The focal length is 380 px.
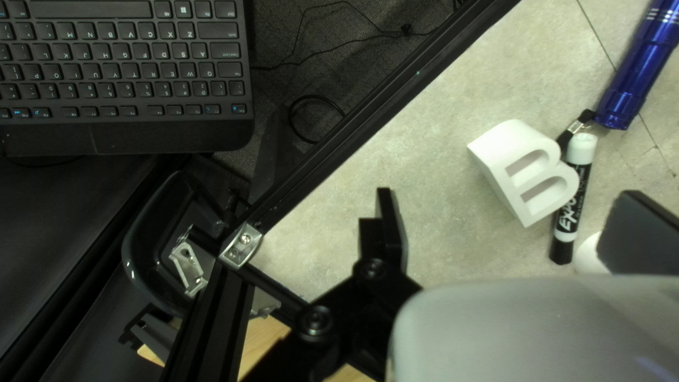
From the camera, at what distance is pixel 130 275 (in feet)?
0.96

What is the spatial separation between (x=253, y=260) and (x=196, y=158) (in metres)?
0.92

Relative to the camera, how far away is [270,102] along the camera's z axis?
1.11 meters

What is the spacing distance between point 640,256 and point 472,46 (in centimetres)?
17.4

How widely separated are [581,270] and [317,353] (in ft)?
1.18

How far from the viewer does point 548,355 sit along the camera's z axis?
6.6cm

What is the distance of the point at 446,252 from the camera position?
33.8cm

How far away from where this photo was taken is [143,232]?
12.67 inches

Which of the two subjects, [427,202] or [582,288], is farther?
[427,202]

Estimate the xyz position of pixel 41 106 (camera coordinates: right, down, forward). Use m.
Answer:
(-0.317, -0.091, 0.403)

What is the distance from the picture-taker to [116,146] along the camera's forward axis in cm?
44.4

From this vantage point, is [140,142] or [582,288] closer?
[582,288]

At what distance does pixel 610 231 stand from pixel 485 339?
11.0 cm

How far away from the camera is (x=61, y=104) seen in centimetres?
40.3

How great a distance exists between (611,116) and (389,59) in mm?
865

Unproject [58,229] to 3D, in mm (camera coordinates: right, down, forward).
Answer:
(-492, 66, 661)

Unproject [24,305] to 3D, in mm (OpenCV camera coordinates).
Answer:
(-464, 167, 557)

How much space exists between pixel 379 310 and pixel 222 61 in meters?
0.37

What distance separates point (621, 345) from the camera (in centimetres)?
6.7

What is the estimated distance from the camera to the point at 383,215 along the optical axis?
12.6 centimetres

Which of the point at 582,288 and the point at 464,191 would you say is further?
the point at 464,191

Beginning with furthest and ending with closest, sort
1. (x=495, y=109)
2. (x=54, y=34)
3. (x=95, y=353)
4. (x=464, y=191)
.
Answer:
(x=95, y=353) → (x=54, y=34) → (x=464, y=191) → (x=495, y=109)

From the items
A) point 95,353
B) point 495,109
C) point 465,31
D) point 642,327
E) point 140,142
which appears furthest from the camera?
point 95,353
